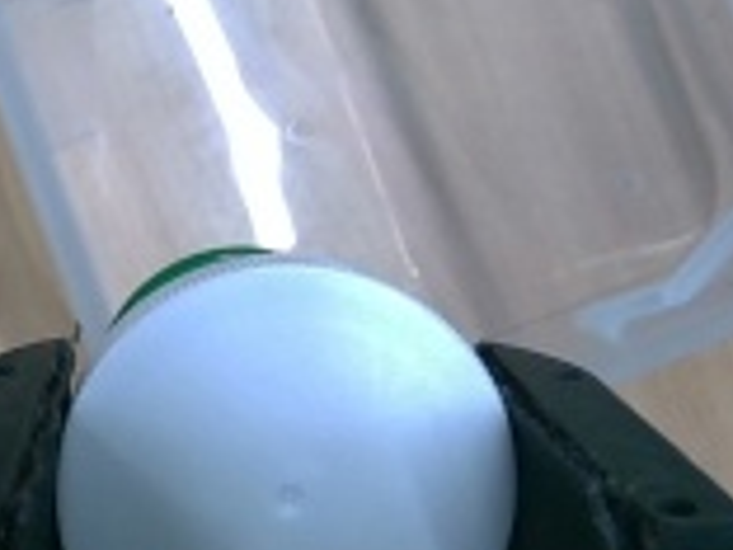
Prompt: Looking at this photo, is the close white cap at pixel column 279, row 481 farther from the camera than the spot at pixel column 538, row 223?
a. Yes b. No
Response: b

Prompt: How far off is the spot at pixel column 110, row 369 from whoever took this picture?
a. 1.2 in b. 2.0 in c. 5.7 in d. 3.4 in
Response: d

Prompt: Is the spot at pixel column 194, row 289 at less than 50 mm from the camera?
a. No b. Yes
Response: a

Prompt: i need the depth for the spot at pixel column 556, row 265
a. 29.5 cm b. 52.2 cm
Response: a

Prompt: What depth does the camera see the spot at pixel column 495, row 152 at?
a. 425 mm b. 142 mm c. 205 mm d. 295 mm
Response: d

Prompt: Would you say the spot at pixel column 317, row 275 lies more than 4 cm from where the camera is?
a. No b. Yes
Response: b

